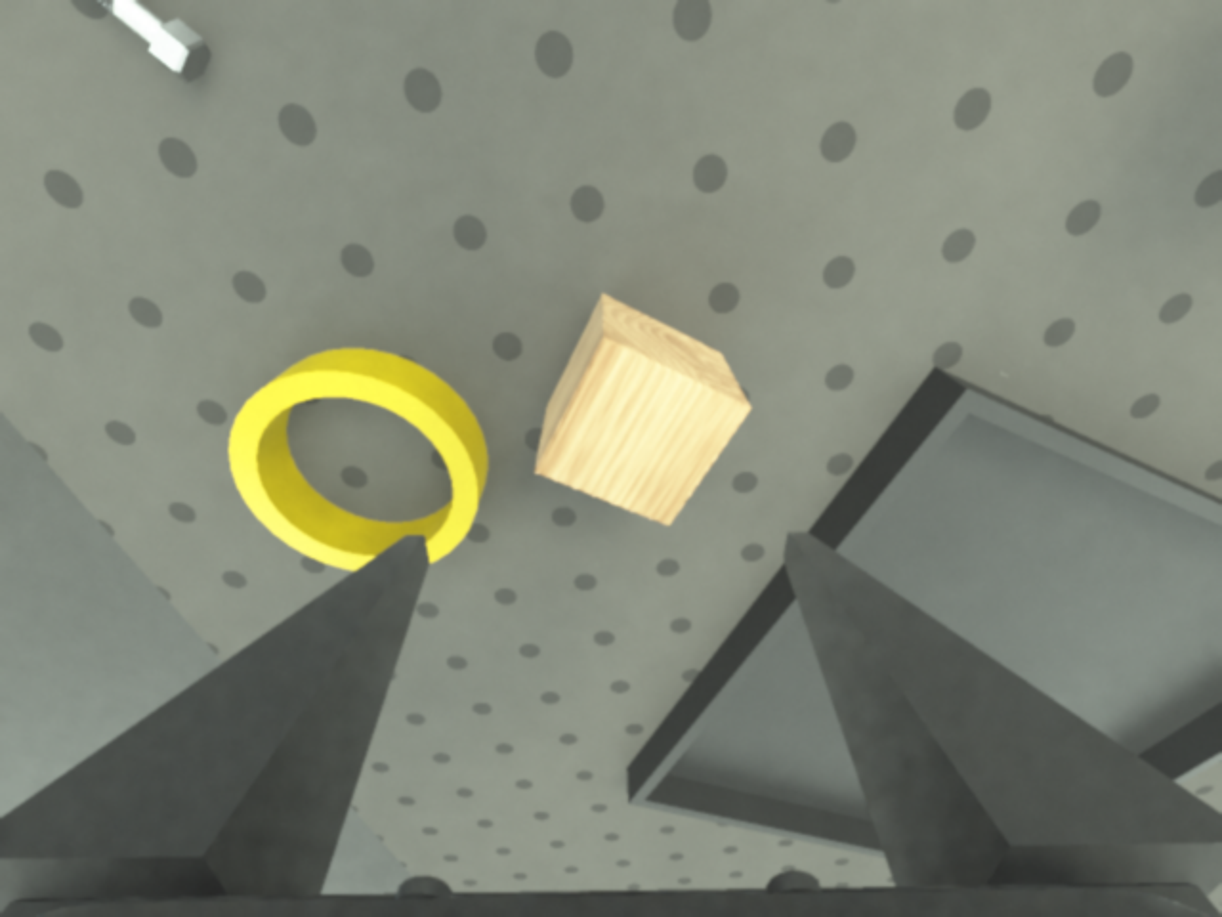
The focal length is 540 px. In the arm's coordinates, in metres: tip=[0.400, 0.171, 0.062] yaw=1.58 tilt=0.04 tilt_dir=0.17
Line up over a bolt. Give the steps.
Bolt: at (165, 39)
Where the gripper would land: (604, 432)
Error right in the picture ≈ -0.123 m
Error up in the picture ≈ 0.105 m
Picture right, in the arm's axes = (cos(yaw), sin(yaw)) = (cos(1.58), sin(1.58)) = (-0.009, 1.000)
Picture up, in the arm's axes = (-sin(yaw), cos(yaw)) = (-1.000, -0.009)
Move = error right * picture right + error up * picture up = -0.123 * (-0.009, 1.000) + 0.105 * (-1.000, -0.009) = (-0.104, -0.124) m
Target = tip + move = (0.400, 0.171) + (-0.104, -0.124) = (0.296, 0.047) m
Length of the move = sqrt((-0.104)^2 + (-0.124)^2) = 0.162 m
Lined up already (within 0.02 m)? 0.162 >= 0.02, so no
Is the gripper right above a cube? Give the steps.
Cube: at (638, 413)
Where the gripper would land: (604, 432)
Error right in the picture ≈ 0.011 m
Error up in the picture ≈ 0.006 m
Picture right, in the arm's axes = (cos(yaw), sin(yaw)) = (cos(1.58), sin(1.58)) = (-0.009, 1.000)
Picture up, in the arm's axes = (-sin(yaw), cos(yaw)) = (-1.000, -0.009)
Move = error right * picture right + error up * picture up = 0.011 * (-0.009, 1.000) + 0.006 * (-1.000, -0.009) = (-0.006, 0.011) m
Target = tip + move = (0.400, 0.171) + (-0.006, 0.011) = (0.394, 0.182) m
Length of the move = sqrt((-0.006)^2 + 0.011^2) = 0.013 m
Lined up (within 0.02 m)? 0.013 < 0.02, so yes
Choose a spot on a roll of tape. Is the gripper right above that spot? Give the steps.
Roll of tape: at (312, 511)
Where the gripper would land: (604, 432)
Error right in the picture ≈ -0.130 m
Error up in the picture ≈ -0.061 m
Picture right, in the arm's axes = (cos(yaw), sin(yaw)) = (cos(1.58), sin(1.58)) = (-0.009, 1.000)
Picture up, in the arm's axes = (-sin(yaw), cos(yaw)) = (-1.000, -0.009)
Move = error right * picture right + error up * picture up = -0.130 * (-0.009, 1.000) + (-0.061) * (-1.000, -0.009) = (0.062, -0.129) m
Target = tip + move = (0.400, 0.171) + (0.062, -0.129) = (0.462, 0.042) m
Length of the move = sqrt(0.062^2 + (-0.129)^2) = 0.143 m
Lined up (within 0.02 m)? 0.143 >= 0.02, so no
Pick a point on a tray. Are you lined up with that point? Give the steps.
Tray: at (995, 575)
Where the gripper would land: (604, 432)
Error right in the picture ≈ 0.199 m
Error up in the picture ≈ -0.111 m
Picture right, in the arm's axes = (cos(yaw), sin(yaw)) = (cos(1.58), sin(1.58)) = (-0.009, 1.000)
Picture up, in the arm's axes = (-sin(yaw), cos(yaw)) = (-1.000, -0.009)
Move = error right * picture right + error up * picture up = 0.199 * (-0.009, 1.000) + (-0.111) * (-1.000, -0.009) = (0.109, 0.200) m
Target = tip + move = (0.400, 0.171) + (0.109, 0.200) = (0.509, 0.371) m
Length of the move = sqrt(0.109^2 + 0.200^2) = 0.228 m
Lined up (within 0.02 m)? 0.228 >= 0.02, so no
